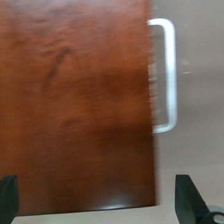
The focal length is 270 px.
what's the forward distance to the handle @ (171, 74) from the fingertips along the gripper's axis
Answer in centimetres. Something like 37.6 centimetres.
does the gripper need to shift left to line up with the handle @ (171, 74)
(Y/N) N.
